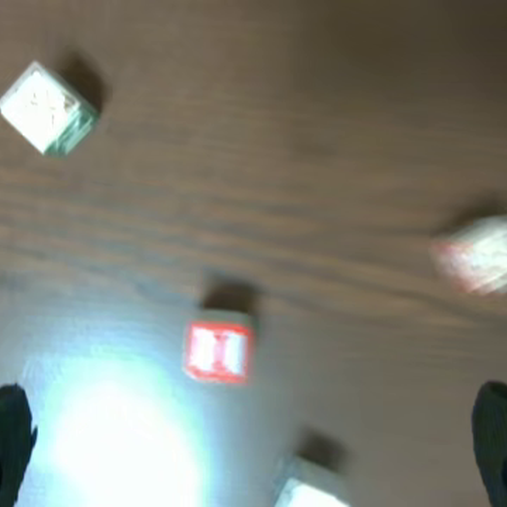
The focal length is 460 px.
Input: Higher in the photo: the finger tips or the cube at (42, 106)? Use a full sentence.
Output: The cube at (42, 106) is higher in the photo.
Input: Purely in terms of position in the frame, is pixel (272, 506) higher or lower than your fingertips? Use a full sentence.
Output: In the frame, pixel (272, 506) appears lower than the fingertips.
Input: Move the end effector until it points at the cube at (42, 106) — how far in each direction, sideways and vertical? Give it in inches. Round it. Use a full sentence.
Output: Pointing the fingers straight at the cube at (42, 106) calls for a shift of 4 inches left and 2 inches up.
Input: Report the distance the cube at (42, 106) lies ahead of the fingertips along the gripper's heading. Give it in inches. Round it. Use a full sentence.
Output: Projected onto the approach axis, the distance from the fingertips to the cube at (42, 106) comes to 7 inches.
